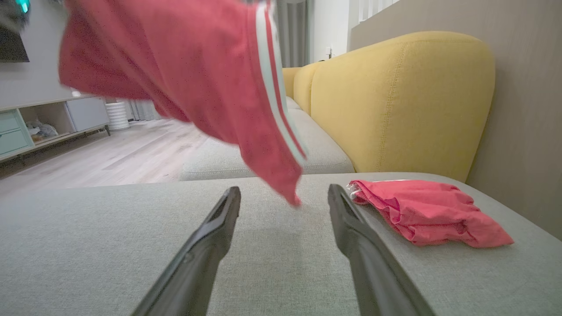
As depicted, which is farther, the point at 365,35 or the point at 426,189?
the point at 365,35

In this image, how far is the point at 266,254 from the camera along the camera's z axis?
0.263 meters

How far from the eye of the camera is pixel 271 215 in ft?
1.097

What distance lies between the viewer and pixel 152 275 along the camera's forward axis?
241 millimetres

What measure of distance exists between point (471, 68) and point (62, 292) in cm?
84.8

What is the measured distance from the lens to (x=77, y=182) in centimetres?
143.2

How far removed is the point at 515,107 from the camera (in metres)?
0.504

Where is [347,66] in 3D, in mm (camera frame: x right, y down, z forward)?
(250, -410, 811)

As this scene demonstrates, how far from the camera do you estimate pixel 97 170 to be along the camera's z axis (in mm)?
1610

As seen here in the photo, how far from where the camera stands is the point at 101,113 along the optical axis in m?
2.495

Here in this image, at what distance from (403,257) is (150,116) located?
4157mm

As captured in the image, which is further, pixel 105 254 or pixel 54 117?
pixel 54 117

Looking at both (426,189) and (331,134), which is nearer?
(426,189)

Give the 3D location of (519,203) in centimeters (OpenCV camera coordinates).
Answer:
(58.6, 6.8, 50.9)

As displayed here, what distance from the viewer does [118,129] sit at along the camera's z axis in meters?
2.926

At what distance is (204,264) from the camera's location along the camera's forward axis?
0.228 ft

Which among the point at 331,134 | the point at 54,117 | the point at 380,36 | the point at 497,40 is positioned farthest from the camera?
the point at 54,117

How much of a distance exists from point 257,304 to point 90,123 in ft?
10.064

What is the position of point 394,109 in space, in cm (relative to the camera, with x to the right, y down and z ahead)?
(28.9, -17.0, 55.2)

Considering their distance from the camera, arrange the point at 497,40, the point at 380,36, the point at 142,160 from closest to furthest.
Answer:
the point at 497,40
the point at 380,36
the point at 142,160

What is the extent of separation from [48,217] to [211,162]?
382 millimetres

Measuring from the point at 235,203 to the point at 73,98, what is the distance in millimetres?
3026

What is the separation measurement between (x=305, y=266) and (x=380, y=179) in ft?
0.984
